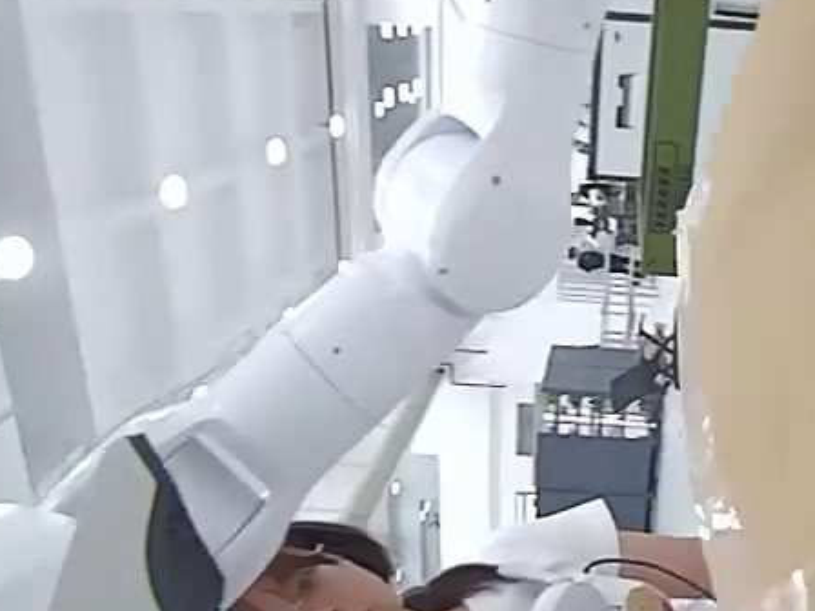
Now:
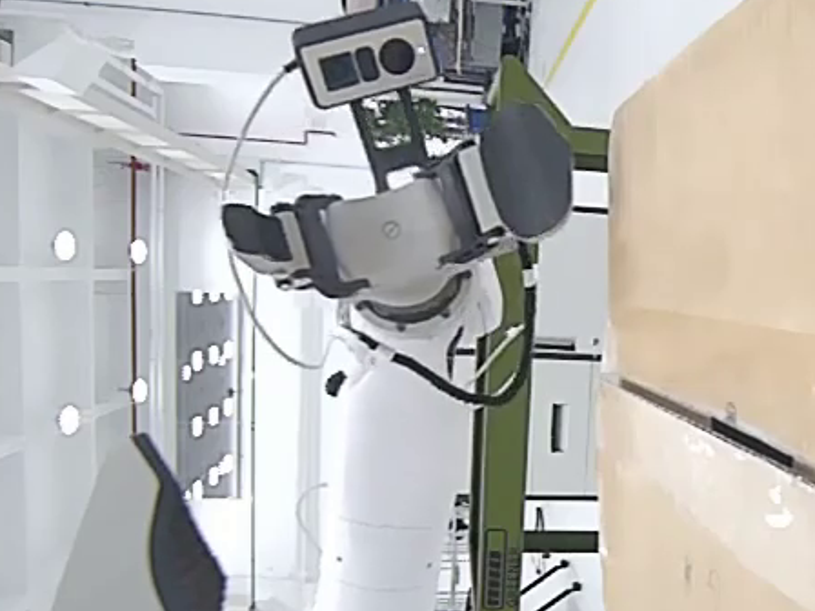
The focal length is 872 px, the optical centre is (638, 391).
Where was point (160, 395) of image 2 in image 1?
[356, 132]
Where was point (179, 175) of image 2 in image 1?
out of view
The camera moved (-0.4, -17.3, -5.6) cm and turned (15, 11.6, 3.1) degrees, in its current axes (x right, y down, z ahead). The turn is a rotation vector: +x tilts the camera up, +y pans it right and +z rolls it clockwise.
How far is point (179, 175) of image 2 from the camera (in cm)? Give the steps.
In image 1: out of view, so can't triangulate
Depth by eye: about 677.5 cm
